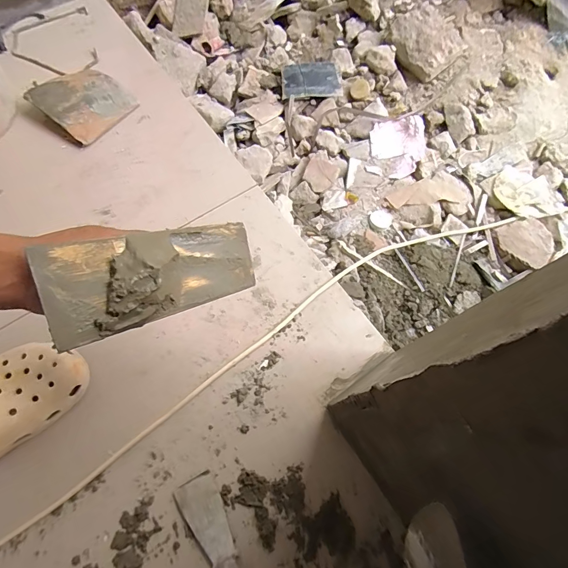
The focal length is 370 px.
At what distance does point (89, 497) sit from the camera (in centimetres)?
44.9

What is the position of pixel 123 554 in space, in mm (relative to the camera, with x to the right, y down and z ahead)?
(-188, 316, 427)

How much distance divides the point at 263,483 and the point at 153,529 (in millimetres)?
139

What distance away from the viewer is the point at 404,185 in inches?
28.07

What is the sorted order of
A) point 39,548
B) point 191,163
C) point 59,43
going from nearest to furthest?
point 39,548 < point 191,163 < point 59,43

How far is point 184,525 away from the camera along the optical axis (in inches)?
17.41

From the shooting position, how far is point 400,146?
739mm

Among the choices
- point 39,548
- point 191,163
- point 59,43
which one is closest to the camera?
point 39,548

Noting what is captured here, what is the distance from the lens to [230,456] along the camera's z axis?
1.553 ft

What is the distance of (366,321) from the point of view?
1.798 ft

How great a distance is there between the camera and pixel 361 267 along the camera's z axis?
636 millimetres

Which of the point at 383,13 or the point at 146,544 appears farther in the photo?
the point at 383,13

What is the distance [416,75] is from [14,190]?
2.636 ft

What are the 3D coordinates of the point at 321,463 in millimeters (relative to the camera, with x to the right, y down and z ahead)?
(49, 232, 472)

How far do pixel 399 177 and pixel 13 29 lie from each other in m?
0.84

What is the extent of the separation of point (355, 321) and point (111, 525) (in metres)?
0.41

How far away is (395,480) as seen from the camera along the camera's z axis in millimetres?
365

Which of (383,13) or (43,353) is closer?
(43,353)

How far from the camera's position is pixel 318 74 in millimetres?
765

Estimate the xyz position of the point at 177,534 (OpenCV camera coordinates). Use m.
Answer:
(-0.127, 0.301, 0.439)

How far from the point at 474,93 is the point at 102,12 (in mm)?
820

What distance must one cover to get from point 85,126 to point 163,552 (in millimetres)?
666

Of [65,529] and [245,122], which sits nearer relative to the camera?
[65,529]
